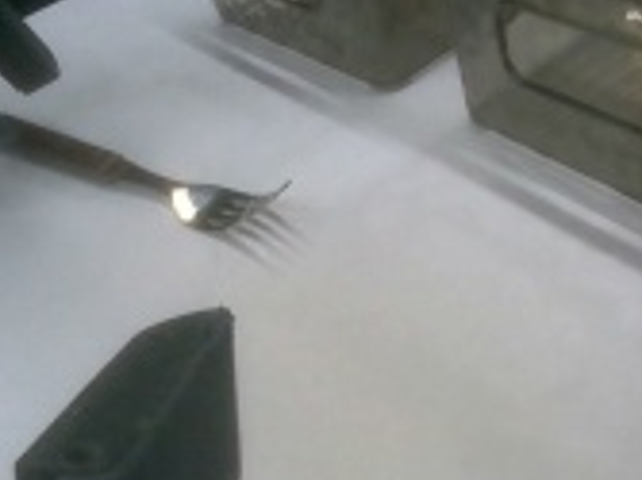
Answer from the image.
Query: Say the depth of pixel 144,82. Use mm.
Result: 440 millimetres.
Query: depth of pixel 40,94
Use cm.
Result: Estimated at 46.0 centimetres.
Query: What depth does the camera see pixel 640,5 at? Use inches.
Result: Its depth is about 8.8 inches.
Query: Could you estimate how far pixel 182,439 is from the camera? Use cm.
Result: The depth is 7.9 centimetres.
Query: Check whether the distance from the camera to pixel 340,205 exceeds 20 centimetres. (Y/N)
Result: Y
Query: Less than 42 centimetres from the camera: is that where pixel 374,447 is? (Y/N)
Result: Y
